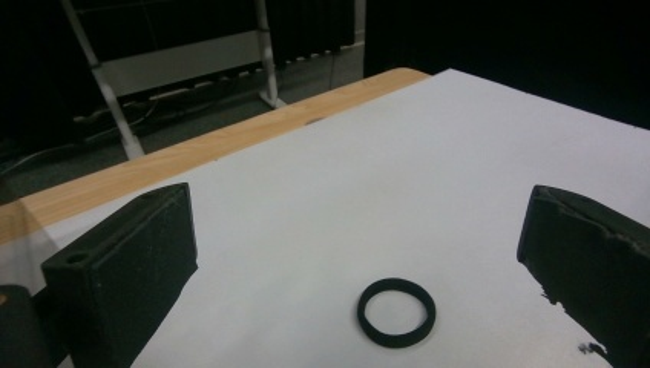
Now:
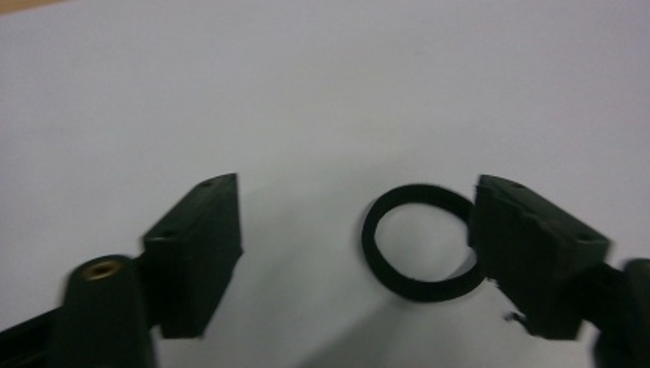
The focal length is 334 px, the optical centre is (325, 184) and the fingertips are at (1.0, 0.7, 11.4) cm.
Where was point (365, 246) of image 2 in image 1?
[360, 318]
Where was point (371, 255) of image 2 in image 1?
[364, 323]
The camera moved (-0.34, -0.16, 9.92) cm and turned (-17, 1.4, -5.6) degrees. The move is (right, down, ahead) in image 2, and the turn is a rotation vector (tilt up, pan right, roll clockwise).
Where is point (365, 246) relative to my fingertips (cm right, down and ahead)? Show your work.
In image 1: (360, 318)
Lens distortion: small, but the shift is too small to rely on once the turn is undone
Estimated depth ≈ 12.1 cm
Right of the camera = (x - centre x) · depth / focal length = (365 - 325) · 12.1 / 334 = 1.4 cm
Down from the camera = (y - centre y) · depth / focal length = (246 - 184) · 12.1 / 334 = 2.2 cm
From the fingertips = (right, down, depth) - fingertips = (1.4, 2.2, 12.1) - (1.0, 0.7, 11.4) = (0.4, 1.5, 0.7) cm
Is that point where the fingertips would close? maybe
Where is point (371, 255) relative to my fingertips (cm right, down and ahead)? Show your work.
In image 1: (364, 323)
Lens distortion: small
Without the rotation = (364, 323) rotated by (17, -1.4, 5.6) degrees = (345, 219)
Parallax in y = 219 - 255 = -36 px
Pixels from centre = 219 - 184 = 35 px
Depth = (focal length · move down - pixels from centre · move ahead) / parallax = (334 · (-0.16) - 35 · 9.92) / (-36) = (-53.44 - 347.2) / (-36) = -400.64 / (-36) = 11.1 cm
Right of the camera = (x - centre x) · depth / focal length = (371 - 325) · 11.1 / 334 = 1.5 cm
Down from the camera = (y - centre y) · depth / focal length = (255 - 184) · 11.1 / 334 = 2.4 cm
From the fingertips = (right, down, depth) - fingertips = (1.5, 2.4, 11.1) - (1.0, 0.7, 11.4) = (0.5, 1.7, -0.3) cm
Is that point where the fingertips would close? maybe
